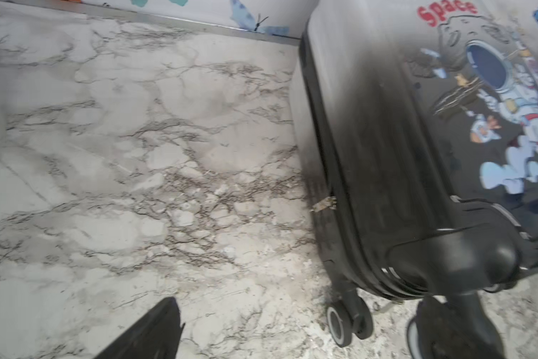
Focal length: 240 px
How much should the end effector move right or left, up or down, and forward or back to get to the suitcase at x=467, y=168? -> 14.2cm right / 0.2cm up / 11.2cm forward
Find the distance between the wheel at x=339, y=320 and the camera. -> 33.8cm
teleop check: sideways distance from claw to the wheel at x=339, y=320? -> 6.5cm right
